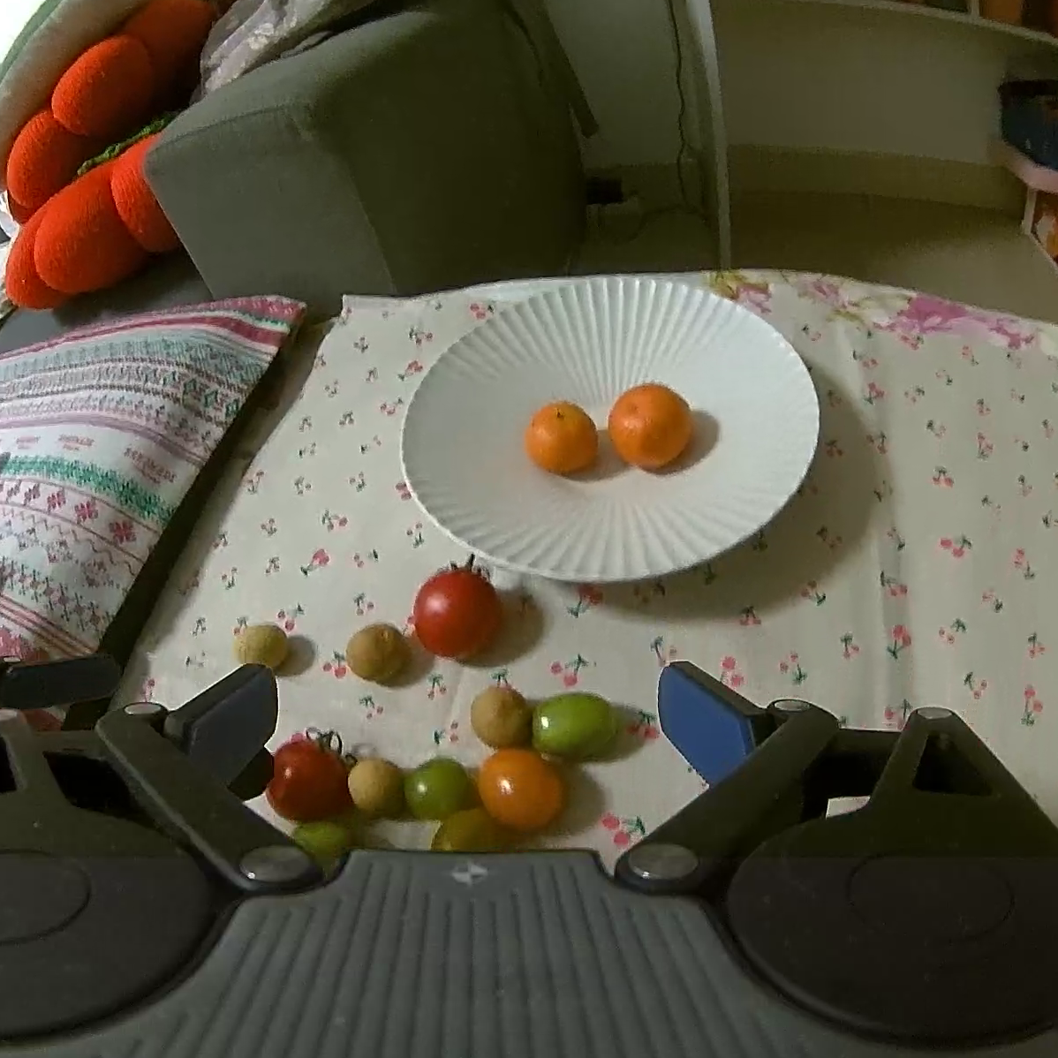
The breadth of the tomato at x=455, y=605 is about 4.1 cm.
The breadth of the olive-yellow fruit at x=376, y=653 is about 2.8 cm.
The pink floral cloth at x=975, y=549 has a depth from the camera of 25.6 cm.
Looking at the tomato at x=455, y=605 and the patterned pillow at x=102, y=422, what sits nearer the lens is the tomato.
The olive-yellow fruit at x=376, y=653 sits 29.3 cm from the camera.
